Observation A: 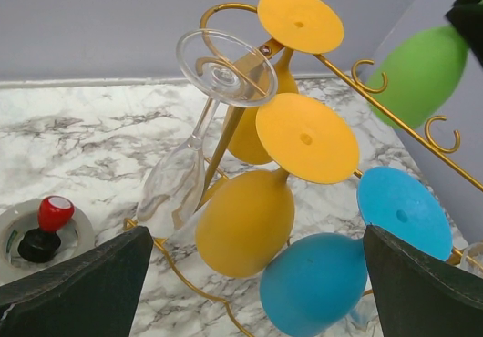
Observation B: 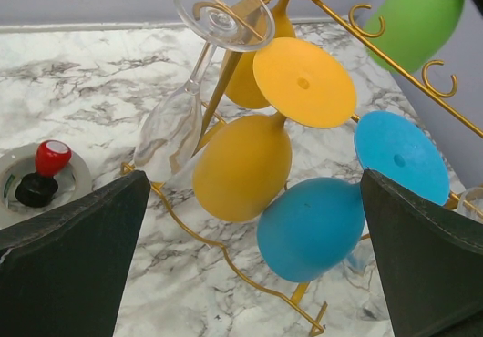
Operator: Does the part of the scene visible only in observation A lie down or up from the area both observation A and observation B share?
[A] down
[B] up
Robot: [B] up
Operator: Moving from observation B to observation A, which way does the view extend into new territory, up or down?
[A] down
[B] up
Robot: [B] up
